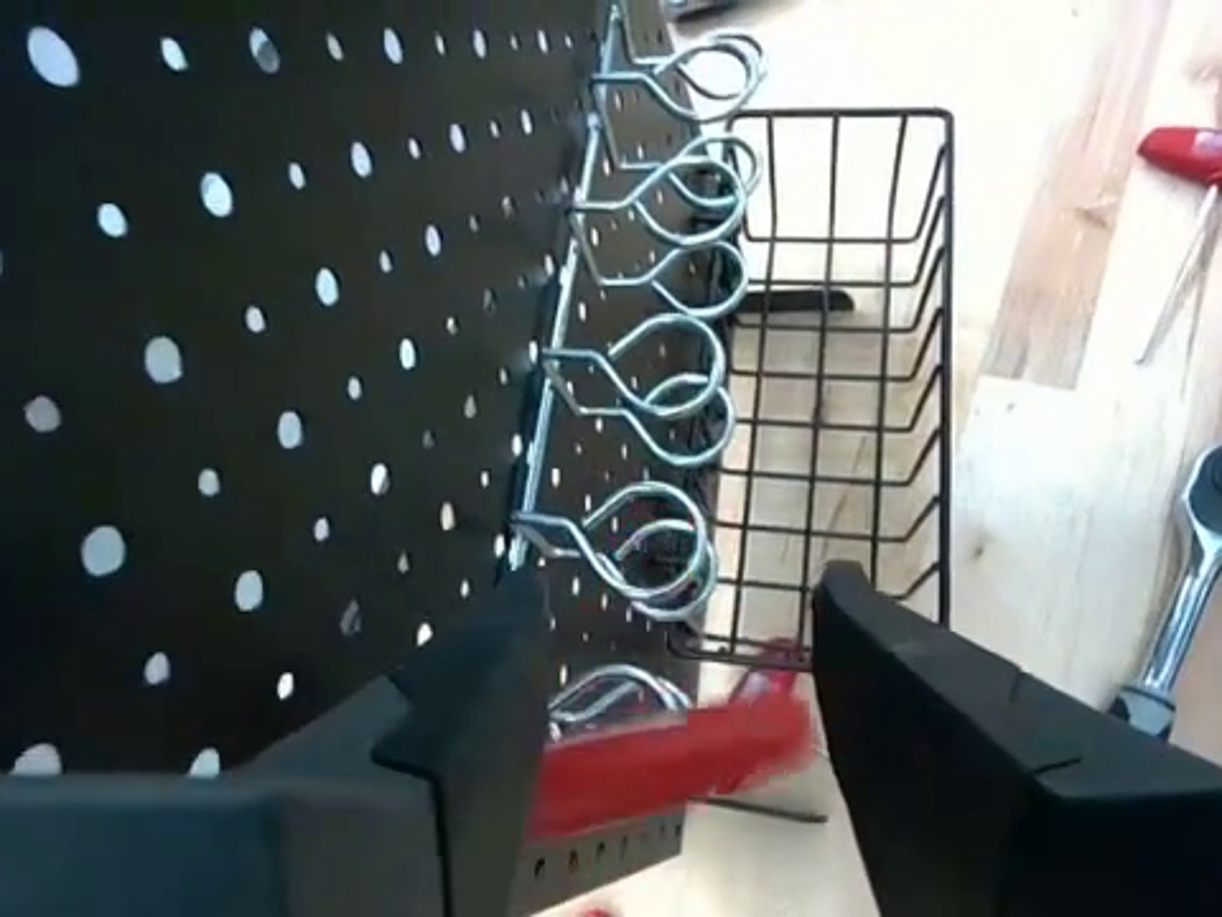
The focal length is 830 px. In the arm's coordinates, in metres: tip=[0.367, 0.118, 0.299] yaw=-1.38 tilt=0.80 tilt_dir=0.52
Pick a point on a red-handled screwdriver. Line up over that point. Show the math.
Red-handled screwdriver: pixel (670, 739)
Spot straight below the gripper: (845, 751)
Gap right in the picture ≈ -0.011 m
Gap up in the picture ≈ -0.014 m
Picture right, in the arm's axes = (cos(yaw), sin(yaw)) = (cos(-1.38), sin(-1.38)) = (0.190, -0.982)
Picture up, in the arm's axes = (-sin(yaw), cos(yaw)) = (0.982, 0.190)
Move = gap right × picture right + gap up × picture up = -0.011 × (0.190, -0.982) + (-0.014) × (0.982, 0.190) = (-0.016, 0.008) m
Goal = tip + move = (0.367, 0.118) + (-0.016, 0.008) = (0.351, 0.126) m
Length of the move = √((-0.016)² + 0.008²) = 0.018 m
Lined up before the move (within 0.02 m)? 0.018 < 0.02, so yes
